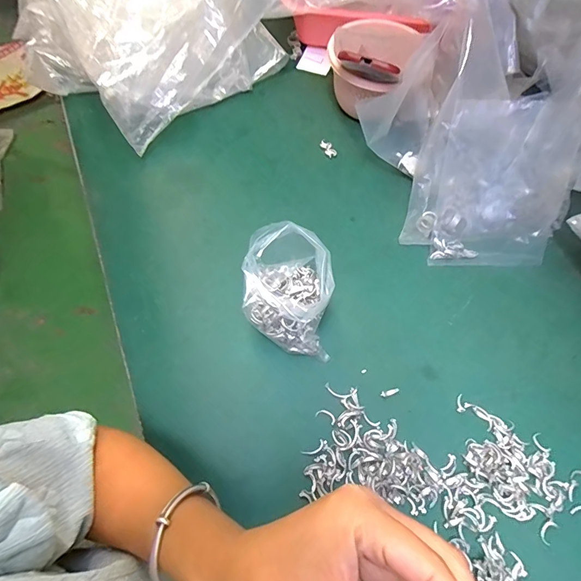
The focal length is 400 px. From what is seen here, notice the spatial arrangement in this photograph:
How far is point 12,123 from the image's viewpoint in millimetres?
1488

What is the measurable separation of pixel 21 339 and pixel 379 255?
1.169 meters

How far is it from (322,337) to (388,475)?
0.517ft

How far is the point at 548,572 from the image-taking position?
1.204ft

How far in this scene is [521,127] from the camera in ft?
1.479

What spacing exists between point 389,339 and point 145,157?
0.410 metres

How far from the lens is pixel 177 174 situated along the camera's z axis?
1.789 feet

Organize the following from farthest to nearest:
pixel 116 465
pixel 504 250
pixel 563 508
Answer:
pixel 504 250, pixel 563 508, pixel 116 465

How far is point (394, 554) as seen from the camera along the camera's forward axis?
0.163 meters

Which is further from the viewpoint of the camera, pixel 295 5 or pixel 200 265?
pixel 295 5

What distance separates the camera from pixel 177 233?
1.678 feet

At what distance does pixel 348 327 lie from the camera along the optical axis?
473mm

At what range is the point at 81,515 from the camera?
262mm

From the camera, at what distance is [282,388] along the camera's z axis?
441 mm

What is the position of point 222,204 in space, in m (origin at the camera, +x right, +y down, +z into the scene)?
(-0.091, -0.115, 0.533)

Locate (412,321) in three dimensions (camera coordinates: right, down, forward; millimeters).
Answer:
(147, 37, 479)

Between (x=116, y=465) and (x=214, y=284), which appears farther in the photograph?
(x=214, y=284)

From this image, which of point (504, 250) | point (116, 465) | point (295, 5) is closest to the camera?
point (116, 465)

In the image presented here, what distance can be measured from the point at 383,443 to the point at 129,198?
0.436 m

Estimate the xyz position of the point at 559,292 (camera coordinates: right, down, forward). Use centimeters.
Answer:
(34.0, 0.2, 50.3)

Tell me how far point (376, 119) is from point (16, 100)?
1574 millimetres

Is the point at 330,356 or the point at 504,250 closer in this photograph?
the point at 330,356

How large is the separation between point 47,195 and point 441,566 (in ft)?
5.268
